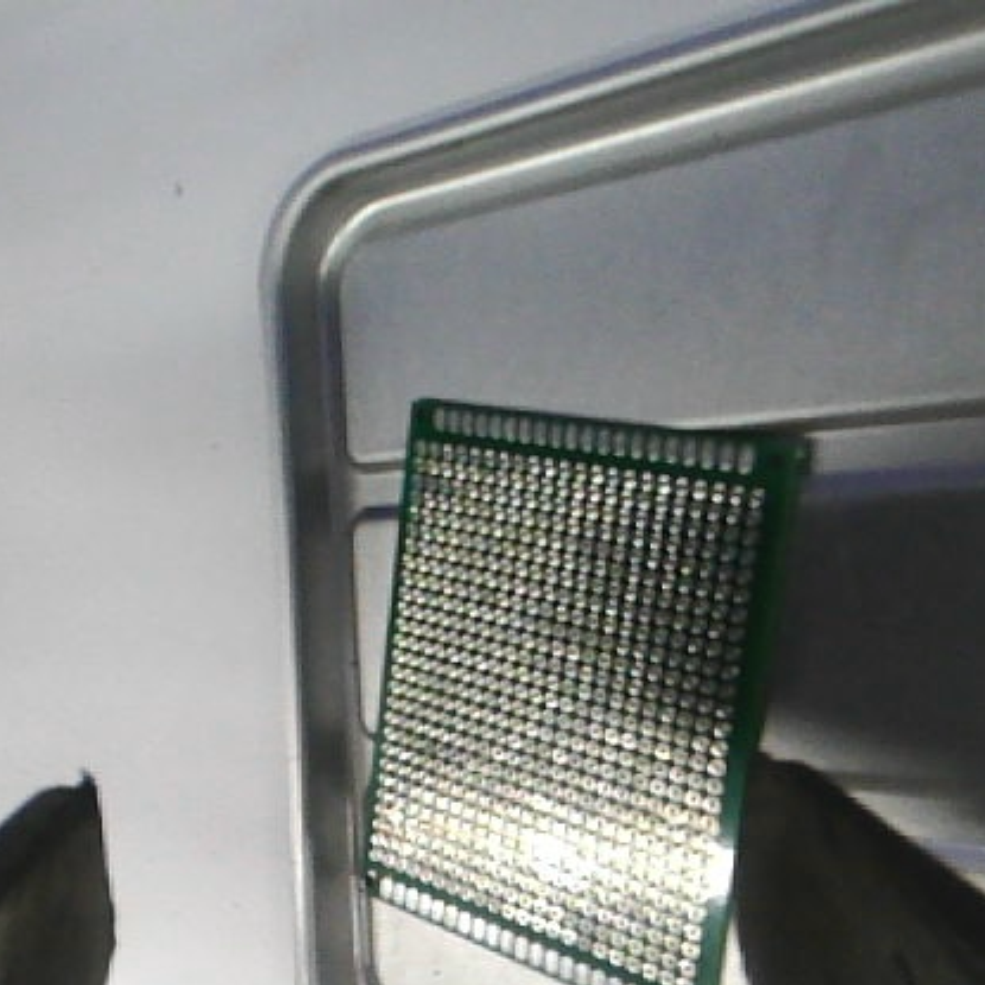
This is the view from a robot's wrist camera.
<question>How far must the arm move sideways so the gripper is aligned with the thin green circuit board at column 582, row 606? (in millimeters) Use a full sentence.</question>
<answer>The sideways correction needed to align the end effector with the thin green circuit board at column 582, row 606 is 23 mm right.</answer>
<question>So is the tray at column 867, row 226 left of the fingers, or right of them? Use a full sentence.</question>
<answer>Horizontally, the tray at column 867, row 226 is offset from the gripper to the right.</answer>
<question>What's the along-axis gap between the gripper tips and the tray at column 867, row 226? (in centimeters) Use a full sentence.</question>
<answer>Depth-wise, along the approach, the tray at column 867, row 226 lies in front of the fingers by 5.0 cm.</answer>
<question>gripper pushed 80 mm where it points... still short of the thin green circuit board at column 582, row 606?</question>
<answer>No</answer>
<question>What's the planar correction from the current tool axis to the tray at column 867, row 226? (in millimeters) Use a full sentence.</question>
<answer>The alignment correction needed for the tray at column 867, row 226 in the gripper's own frame is 54 mm right and 57 mm up.</answer>
